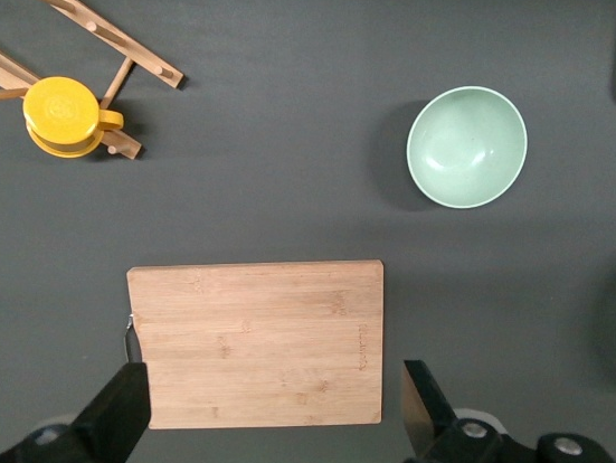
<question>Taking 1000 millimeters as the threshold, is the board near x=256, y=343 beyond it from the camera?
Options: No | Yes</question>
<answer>No</answer>
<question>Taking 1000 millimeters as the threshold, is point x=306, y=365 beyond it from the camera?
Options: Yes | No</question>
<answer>No</answer>
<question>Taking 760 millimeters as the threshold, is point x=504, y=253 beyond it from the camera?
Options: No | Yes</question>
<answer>No</answer>
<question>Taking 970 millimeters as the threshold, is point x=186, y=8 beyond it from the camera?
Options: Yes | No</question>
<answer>No</answer>
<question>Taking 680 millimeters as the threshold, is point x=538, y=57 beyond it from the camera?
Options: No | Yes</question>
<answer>No</answer>
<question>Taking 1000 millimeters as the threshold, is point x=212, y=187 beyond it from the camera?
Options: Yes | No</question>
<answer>No</answer>
